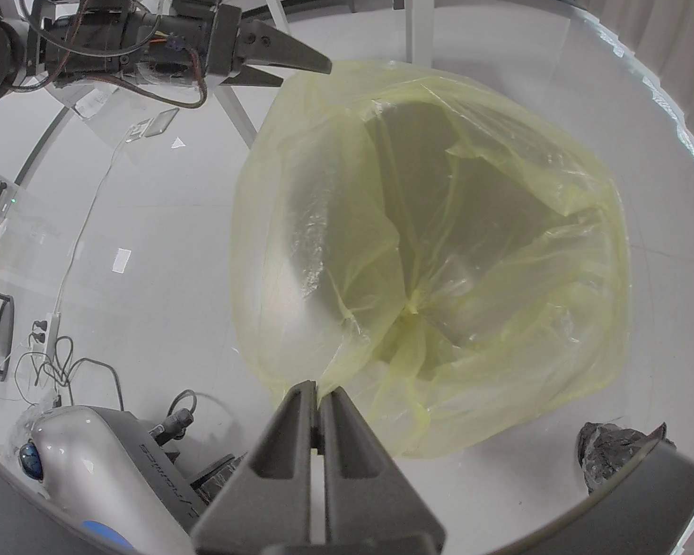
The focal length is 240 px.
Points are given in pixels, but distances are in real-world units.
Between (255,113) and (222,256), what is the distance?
435mm

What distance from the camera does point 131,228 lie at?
1.655ft

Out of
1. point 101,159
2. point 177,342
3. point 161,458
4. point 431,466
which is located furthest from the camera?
point 101,159

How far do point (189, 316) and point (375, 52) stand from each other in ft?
2.852

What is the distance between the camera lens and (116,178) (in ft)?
1.961

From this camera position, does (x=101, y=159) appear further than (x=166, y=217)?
Yes

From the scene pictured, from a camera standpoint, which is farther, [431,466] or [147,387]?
[147,387]

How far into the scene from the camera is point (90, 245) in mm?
525

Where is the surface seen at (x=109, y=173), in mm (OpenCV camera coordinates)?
(-910, -393, 622)

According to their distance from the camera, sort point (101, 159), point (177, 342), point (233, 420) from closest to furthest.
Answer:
point (233, 420), point (177, 342), point (101, 159)

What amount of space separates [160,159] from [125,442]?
30.36 inches

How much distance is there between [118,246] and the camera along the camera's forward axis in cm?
49.5

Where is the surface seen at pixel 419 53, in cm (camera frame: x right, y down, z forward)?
(10.6, -28.7, 24.1)

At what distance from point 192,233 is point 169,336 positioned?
22.3 cm

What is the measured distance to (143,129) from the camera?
0.659m

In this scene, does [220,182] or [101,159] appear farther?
[101,159]

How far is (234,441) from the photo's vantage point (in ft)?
1.090

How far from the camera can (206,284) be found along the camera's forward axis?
41.9cm

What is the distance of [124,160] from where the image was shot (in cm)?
62.1

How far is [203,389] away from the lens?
0.363 m

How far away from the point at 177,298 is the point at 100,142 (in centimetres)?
118.4

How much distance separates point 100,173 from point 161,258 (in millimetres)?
718

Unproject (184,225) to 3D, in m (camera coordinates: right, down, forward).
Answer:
(-0.365, -0.115, 0.471)
